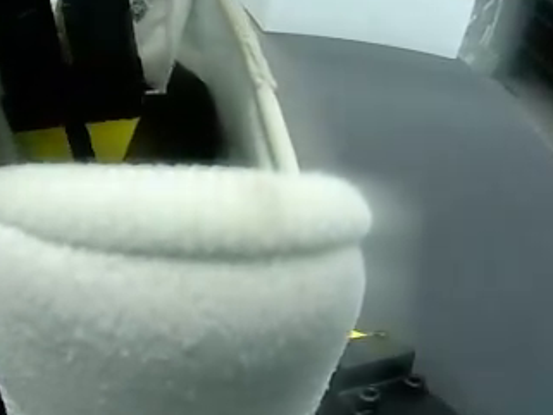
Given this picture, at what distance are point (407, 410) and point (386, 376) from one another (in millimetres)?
13

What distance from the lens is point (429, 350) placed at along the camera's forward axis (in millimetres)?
153

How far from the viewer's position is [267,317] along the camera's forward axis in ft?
0.16

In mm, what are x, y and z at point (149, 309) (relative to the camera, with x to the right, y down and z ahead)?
(-16, 13, 43)

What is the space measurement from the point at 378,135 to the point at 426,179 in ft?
0.16

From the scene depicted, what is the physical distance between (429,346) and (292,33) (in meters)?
0.32

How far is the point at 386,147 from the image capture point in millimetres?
248

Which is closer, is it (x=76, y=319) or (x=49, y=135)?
(x=76, y=319)

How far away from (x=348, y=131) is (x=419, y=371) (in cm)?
16.3

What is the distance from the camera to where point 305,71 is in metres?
0.30

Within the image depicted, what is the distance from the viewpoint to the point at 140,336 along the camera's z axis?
4.3cm

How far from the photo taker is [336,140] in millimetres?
240

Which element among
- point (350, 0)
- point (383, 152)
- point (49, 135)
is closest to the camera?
point (49, 135)

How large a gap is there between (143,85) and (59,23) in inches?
1.47

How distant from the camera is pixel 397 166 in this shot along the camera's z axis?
23.6 centimetres

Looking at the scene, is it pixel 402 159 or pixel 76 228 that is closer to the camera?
pixel 76 228

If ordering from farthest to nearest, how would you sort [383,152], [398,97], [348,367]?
[398,97], [383,152], [348,367]

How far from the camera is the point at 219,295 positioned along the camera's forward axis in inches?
1.83

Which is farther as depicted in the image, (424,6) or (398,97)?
(424,6)

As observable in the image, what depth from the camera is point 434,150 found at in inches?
10.32

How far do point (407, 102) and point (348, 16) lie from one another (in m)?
0.13

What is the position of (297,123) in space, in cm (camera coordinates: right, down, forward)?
(1.5, -5.6, 24.4)

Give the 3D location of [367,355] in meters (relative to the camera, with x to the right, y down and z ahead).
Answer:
(0.023, 0.034, 0.079)
